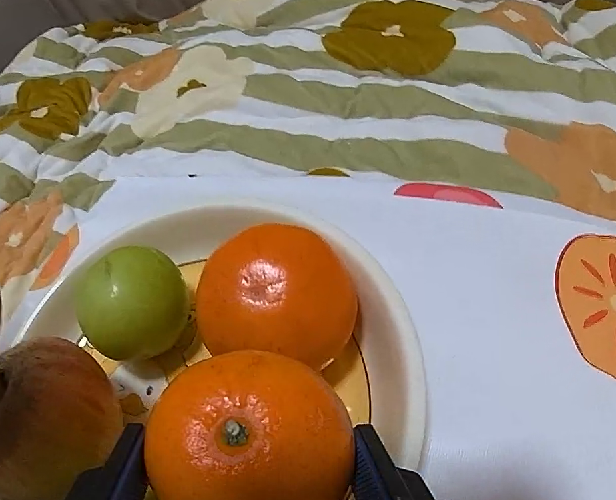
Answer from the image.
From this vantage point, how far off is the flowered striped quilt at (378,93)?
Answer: 24.1 inches
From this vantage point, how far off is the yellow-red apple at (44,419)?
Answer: 4.3 inches
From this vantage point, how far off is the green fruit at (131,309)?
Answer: 6.1 inches
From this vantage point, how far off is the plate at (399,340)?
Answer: 5.5 inches
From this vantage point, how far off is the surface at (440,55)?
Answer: 24.2 inches
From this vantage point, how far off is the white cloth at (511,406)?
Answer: 5.7 inches
